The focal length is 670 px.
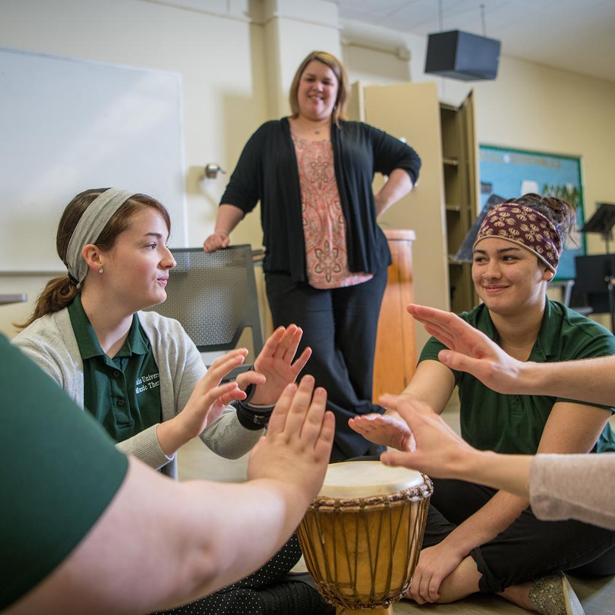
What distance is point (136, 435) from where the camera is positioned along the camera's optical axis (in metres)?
1.53

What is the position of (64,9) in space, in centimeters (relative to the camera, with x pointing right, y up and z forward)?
(-147, 181, 409)

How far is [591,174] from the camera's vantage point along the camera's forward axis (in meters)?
7.46

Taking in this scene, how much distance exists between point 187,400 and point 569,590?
103 cm

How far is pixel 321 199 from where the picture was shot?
285 cm

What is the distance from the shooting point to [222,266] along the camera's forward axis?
3.08m

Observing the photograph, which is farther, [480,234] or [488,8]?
[488,8]

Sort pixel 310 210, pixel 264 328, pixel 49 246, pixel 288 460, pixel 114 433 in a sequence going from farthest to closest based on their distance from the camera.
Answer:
pixel 264 328
pixel 49 246
pixel 310 210
pixel 114 433
pixel 288 460

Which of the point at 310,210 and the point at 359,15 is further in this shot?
the point at 359,15

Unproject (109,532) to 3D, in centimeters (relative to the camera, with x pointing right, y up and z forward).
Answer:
(-18, -20, 60)

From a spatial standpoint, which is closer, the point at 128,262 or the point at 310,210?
the point at 128,262

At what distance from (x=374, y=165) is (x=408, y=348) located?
3.79 feet

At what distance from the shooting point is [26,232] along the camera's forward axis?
3.83 m

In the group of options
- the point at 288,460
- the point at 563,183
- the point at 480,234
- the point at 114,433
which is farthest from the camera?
the point at 563,183

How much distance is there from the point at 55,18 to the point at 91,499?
4158 mm

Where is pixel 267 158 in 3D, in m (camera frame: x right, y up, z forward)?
(-0.17, 0.64, 2.92)

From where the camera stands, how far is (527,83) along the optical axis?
6.82m

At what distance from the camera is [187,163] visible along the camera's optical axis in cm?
448

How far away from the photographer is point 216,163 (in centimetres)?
461

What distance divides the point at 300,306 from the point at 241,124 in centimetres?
240

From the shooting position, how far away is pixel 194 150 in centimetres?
452

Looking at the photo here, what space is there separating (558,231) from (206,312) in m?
1.65

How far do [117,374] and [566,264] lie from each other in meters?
6.53
